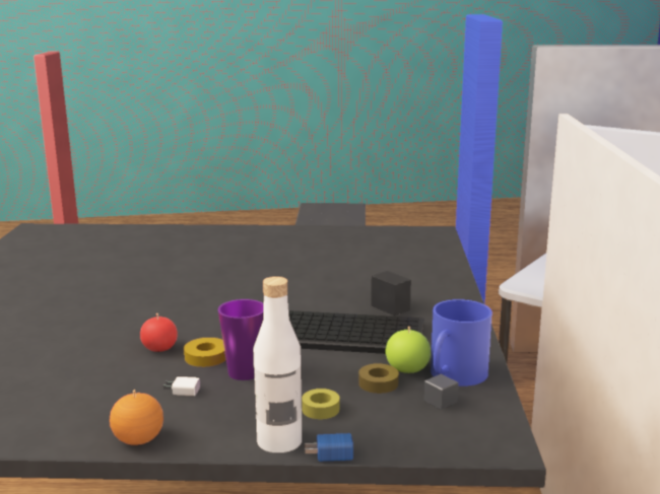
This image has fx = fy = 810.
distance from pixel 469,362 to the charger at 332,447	0.29 m
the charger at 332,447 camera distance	1.03 m
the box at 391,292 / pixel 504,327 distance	0.83 m
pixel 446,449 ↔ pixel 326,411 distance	0.18 m
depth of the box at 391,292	1.48 m
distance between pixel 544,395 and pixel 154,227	1.07 m
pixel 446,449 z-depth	1.07 m
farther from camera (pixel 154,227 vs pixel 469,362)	pixel 154,227
